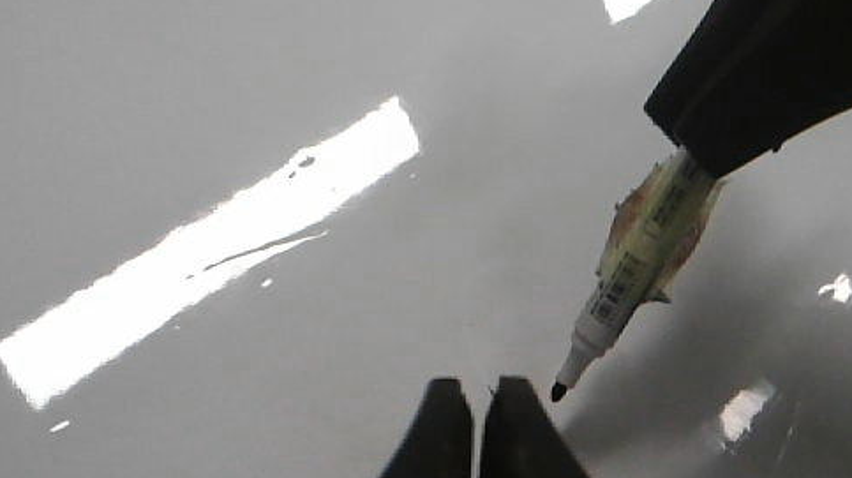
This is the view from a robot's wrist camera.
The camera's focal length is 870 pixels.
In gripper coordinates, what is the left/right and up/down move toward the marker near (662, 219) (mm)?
56 right, 24 down
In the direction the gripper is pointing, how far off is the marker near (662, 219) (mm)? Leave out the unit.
138
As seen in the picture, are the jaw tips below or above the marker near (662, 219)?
below
